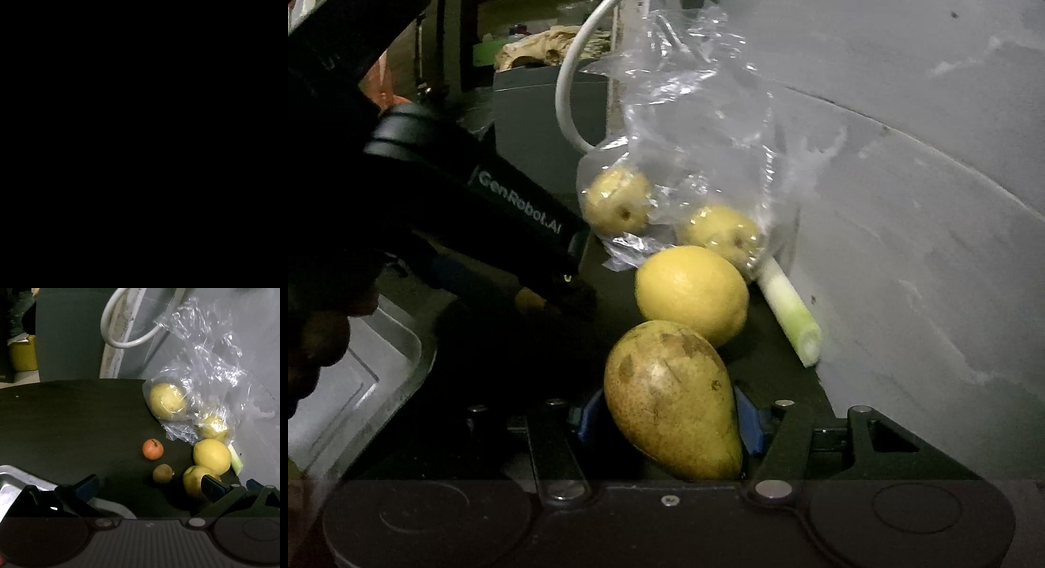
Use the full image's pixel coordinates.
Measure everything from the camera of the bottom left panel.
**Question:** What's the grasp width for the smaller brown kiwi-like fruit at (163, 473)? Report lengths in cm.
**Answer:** 3 centimetres

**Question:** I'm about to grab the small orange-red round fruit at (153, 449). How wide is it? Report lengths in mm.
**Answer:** 30 millimetres

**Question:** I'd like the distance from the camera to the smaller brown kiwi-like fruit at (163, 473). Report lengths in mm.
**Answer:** 202 millimetres

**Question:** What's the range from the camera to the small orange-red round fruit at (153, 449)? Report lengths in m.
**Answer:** 0.22 metres

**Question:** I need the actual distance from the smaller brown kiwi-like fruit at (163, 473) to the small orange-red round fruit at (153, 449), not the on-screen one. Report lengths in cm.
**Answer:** 4 centimetres

